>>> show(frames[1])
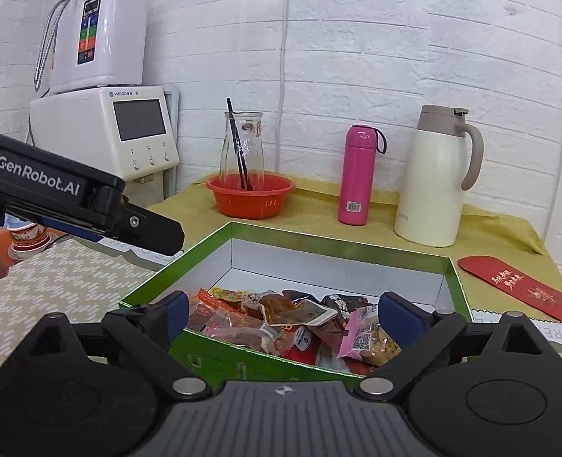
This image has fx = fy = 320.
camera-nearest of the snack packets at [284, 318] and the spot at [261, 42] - The snack packets at [284, 318].
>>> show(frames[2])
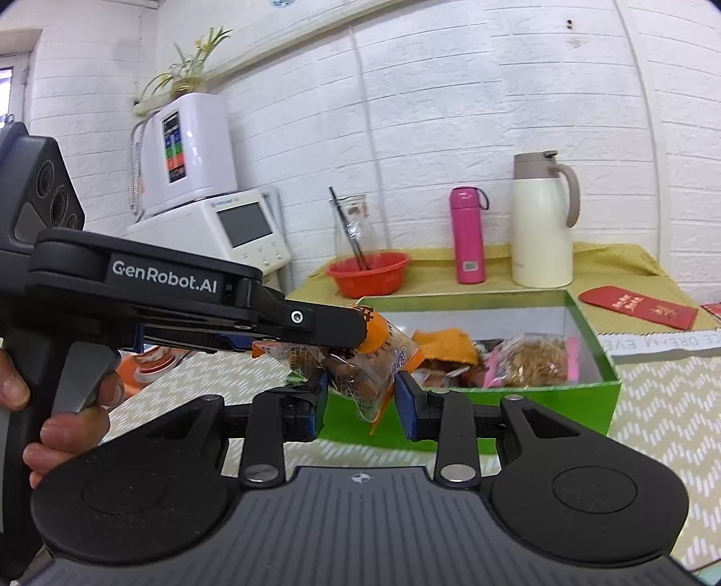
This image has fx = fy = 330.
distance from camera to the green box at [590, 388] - 190 mm.
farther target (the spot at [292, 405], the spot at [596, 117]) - The spot at [596, 117].
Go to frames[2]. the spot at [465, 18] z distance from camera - 542 mm.
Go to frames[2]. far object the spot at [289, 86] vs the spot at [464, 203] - The spot at [289, 86].
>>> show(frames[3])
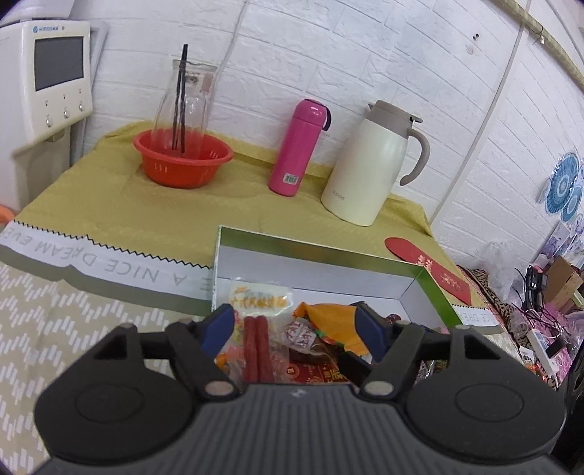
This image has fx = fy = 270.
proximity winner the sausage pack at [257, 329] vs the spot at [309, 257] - The sausage pack at [257, 329].
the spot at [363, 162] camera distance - 508 mm.
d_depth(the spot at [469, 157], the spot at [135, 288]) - 404 mm.
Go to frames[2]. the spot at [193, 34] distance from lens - 793 mm.
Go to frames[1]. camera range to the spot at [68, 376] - 49 mm.
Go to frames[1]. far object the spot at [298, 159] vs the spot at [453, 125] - The spot at [298, 159].
